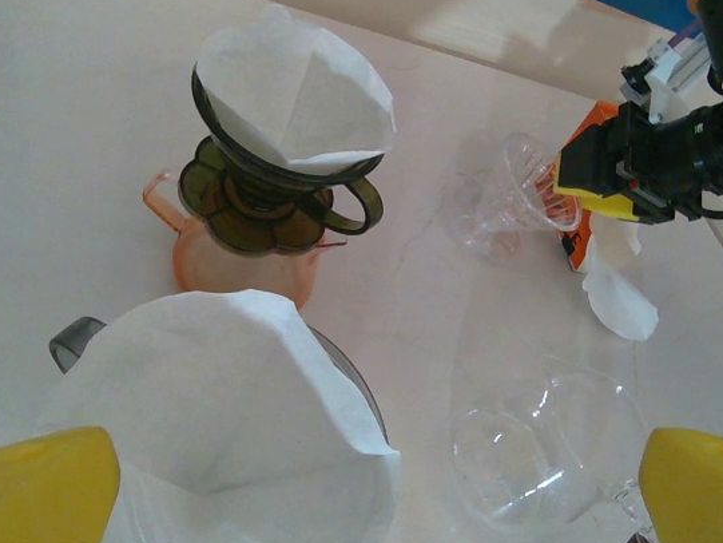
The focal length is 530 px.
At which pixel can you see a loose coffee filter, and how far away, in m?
(618,306), 0.552 m

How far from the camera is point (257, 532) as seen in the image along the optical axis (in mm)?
184

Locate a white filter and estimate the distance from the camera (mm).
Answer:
[297,91], 279 mm

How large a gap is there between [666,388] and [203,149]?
0.497 meters

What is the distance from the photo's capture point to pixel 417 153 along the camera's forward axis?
0.568 metres

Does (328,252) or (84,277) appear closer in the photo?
(84,277)

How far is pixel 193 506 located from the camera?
0.636 ft

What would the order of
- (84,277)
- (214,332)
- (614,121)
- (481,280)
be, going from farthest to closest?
(481,280)
(614,121)
(84,277)
(214,332)

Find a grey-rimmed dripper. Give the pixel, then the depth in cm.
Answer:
[72,336], 16.9 cm

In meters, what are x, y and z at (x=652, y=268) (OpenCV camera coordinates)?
(0.359, -0.004, 0.637)

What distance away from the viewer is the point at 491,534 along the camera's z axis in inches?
14.61

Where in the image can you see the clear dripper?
[504, 193]

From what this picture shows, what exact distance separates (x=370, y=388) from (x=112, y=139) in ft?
0.922

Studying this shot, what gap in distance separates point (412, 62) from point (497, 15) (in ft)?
0.484

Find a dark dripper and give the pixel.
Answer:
(257,193)

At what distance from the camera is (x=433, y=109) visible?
62.4cm

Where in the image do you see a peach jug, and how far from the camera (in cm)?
(210, 260), 37.4 cm

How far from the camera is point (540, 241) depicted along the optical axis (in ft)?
1.882

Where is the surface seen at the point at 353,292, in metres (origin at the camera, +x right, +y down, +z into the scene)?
(-0.007, 0.017, 0.434)

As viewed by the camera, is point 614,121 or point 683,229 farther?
point 683,229

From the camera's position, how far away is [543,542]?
1.258ft

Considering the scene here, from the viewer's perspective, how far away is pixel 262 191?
0.947 ft
